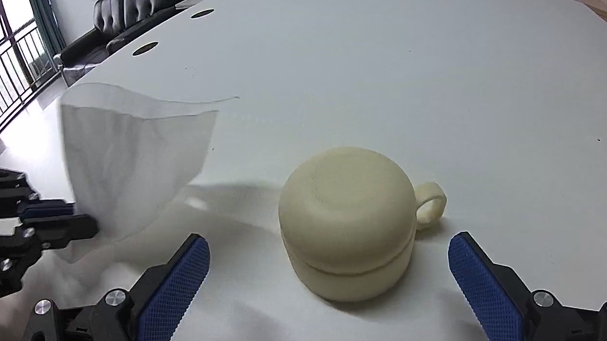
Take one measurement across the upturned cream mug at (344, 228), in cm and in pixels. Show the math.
True span ≈ 7.2 cm
Edge pixels: (307, 287), (389, 158)
Span in pixels = √((389 − 307)² + (287 − 158)²) = 153 px
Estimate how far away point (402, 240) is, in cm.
12.2
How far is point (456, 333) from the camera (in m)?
0.113
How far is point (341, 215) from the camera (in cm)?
11.9
